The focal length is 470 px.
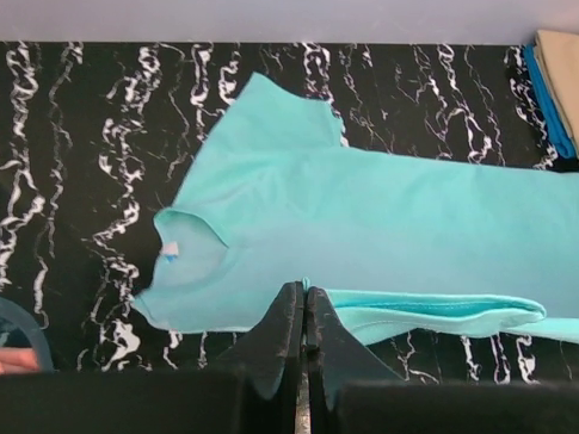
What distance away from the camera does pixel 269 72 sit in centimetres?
67.7

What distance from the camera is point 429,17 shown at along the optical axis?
2.264 ft

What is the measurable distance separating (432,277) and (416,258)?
1.24 inches

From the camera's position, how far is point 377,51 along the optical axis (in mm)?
720

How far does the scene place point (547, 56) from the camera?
0.704m

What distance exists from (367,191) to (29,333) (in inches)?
16.03

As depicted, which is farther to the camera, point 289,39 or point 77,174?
point 289,39

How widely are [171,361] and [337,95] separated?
422mm

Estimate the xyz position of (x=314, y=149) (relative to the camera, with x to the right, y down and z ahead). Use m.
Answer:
(0.034, -0.089, 0.624)

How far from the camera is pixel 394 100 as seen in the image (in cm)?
68.6

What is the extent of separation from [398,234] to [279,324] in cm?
50.6

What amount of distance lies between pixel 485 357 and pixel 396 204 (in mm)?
219

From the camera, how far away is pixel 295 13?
2.148 ft

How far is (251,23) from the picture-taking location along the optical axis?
66.2cm

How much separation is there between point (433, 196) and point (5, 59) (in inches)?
23.33

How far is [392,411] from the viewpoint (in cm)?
3.1

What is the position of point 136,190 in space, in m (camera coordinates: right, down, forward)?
(-0.186, -0.032, 0.580)

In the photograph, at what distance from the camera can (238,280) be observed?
53.2 centimetres

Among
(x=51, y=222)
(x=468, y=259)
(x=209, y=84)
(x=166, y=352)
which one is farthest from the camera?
(x=209, y=84)

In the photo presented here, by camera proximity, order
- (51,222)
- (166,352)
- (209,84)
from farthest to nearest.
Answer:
(209,84)
(51,222)
(166,352)

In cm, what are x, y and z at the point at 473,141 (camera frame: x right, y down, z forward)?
(27.1, -11.2, 67.5)

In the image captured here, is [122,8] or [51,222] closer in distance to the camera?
[51,222]

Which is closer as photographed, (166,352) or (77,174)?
(166,352)
